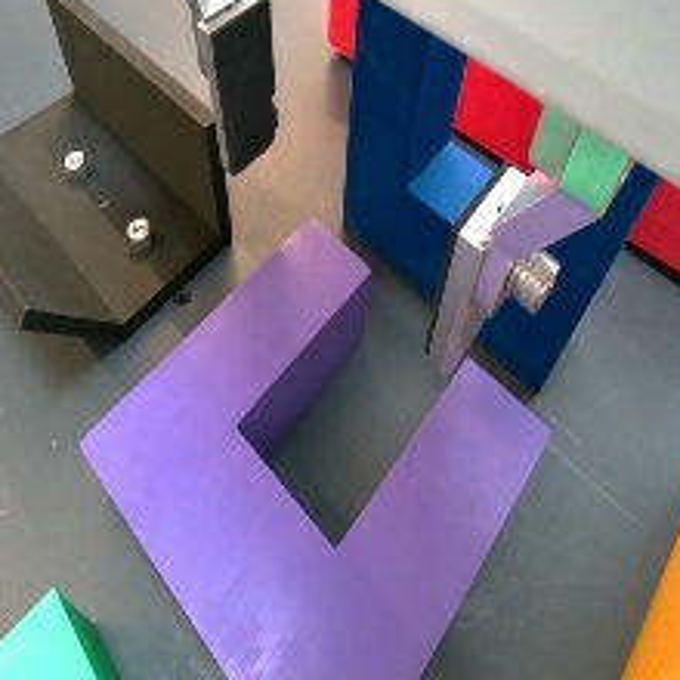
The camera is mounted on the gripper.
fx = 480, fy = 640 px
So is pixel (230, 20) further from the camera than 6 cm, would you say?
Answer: yes
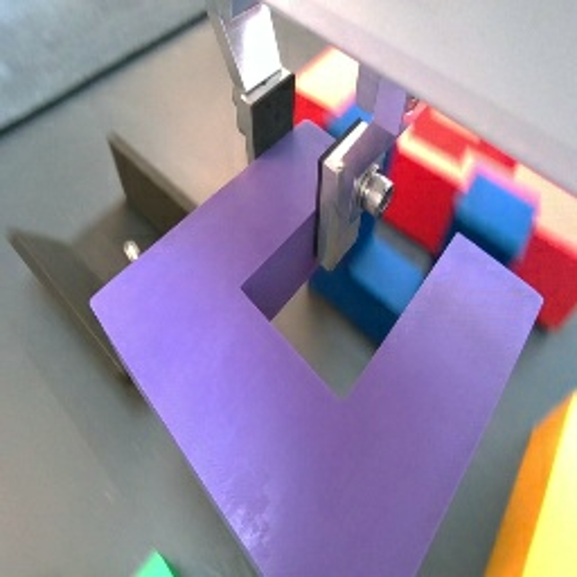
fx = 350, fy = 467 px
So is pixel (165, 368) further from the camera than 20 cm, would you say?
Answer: no
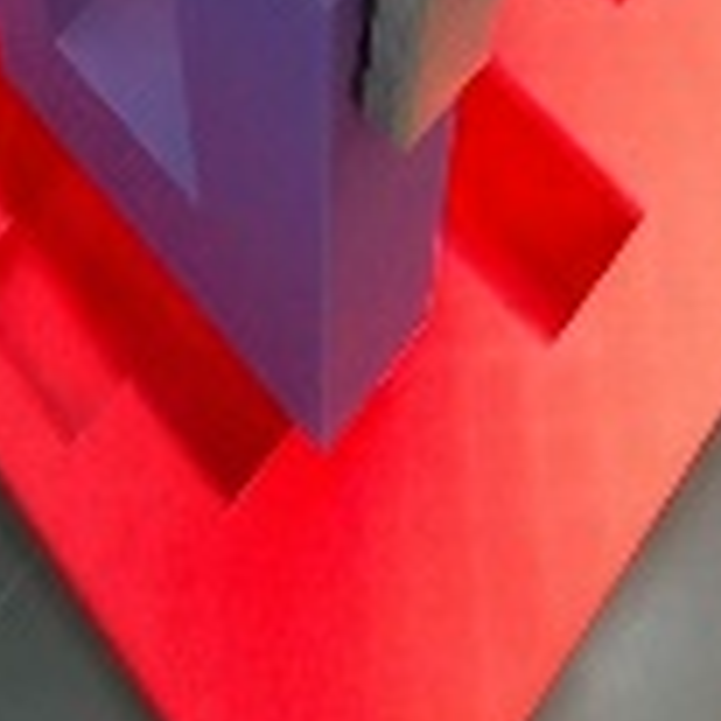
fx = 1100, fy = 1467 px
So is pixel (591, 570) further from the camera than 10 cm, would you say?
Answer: yes
